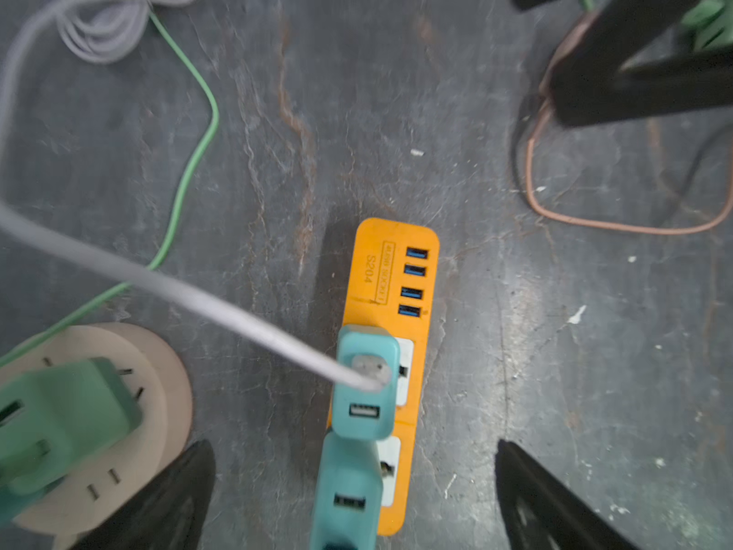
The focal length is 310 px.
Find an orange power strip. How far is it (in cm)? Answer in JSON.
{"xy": [390, 294], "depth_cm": 17.3}
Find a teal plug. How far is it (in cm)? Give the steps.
Location: (350, 478)
Opposite edges: (316, 490), (381, 498)
Apparent span = sqrt((381 - 316)^2 + (498 - 490)^2) = 65 px
True span ≈ 2.6 cm
Depth = focal length * true span / apparent span = 310 * 2.6 / 65 = 12.4 cm
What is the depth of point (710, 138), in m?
0.222
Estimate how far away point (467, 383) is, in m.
0.201
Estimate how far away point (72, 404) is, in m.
0.130
